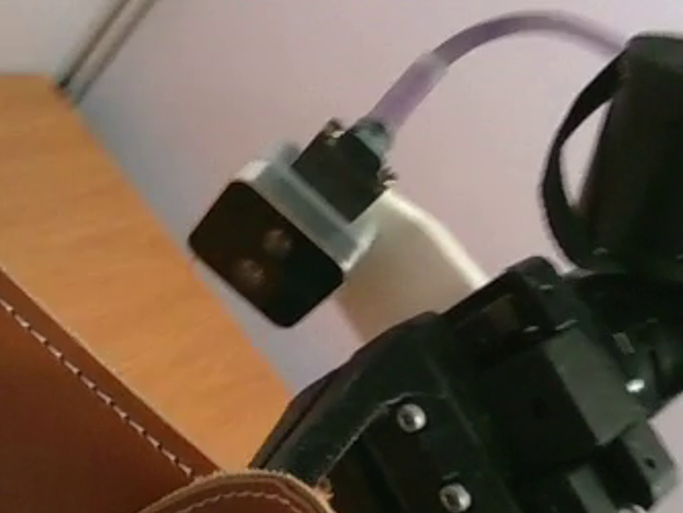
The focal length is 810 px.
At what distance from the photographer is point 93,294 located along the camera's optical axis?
68.2cm

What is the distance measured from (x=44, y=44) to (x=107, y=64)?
7.3cm

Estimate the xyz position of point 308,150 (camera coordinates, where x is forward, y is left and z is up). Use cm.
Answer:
(21.9, 0.9, 2.8)

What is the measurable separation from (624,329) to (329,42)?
566 millimetres

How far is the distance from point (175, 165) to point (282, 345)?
218 millimetres

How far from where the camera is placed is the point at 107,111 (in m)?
0.864

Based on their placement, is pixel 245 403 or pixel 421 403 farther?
pixel 245 403

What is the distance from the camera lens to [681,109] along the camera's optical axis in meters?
0.210

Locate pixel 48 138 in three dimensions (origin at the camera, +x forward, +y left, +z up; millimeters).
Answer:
(773, 279, 111)

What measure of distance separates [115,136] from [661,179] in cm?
73.1

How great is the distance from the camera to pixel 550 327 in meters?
0.184

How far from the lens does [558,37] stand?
0.665 m

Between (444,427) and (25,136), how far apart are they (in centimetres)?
66.6

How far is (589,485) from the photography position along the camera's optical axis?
177 millimetres

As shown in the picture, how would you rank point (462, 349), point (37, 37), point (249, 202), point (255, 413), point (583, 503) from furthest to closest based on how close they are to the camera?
point (37, 37), point (255, 413), point (249, 202), point (462, 349), point (583, 503)

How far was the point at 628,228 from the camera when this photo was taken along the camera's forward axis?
0.756 ft

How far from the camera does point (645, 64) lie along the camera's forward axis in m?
0.218

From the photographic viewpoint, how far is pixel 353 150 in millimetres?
223

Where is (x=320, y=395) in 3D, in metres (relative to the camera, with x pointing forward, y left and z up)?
(0.200, 0.005, -0.035)

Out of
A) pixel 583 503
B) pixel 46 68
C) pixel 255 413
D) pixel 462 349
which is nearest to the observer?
pixel 583 503

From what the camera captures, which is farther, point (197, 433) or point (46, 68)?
point (46, 68)

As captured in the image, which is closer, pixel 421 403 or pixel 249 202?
pixel 421 403
